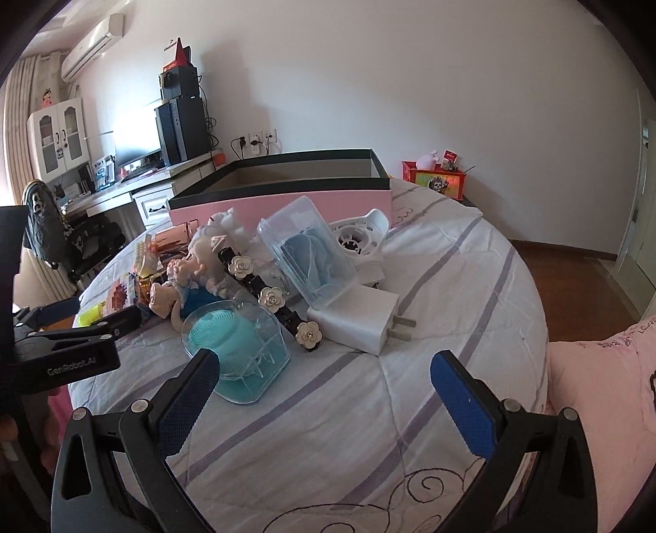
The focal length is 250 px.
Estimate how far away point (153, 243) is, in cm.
21.8
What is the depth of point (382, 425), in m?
0.10
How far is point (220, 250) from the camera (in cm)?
17.3
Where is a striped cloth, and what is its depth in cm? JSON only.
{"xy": [351, 443], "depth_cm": 9.9}
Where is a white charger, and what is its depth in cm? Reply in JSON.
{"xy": [361, 321], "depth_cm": 13.9}
